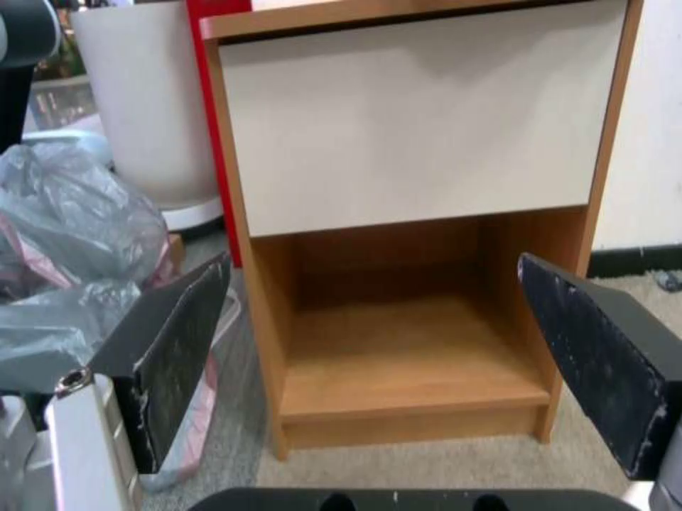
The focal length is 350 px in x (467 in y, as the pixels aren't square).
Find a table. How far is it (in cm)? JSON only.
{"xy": [418, 128], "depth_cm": 32.6}
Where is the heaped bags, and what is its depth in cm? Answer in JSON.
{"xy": [70, 233], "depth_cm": 60.7}
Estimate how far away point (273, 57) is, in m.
0.307
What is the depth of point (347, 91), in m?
0.316
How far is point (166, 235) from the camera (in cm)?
71.5
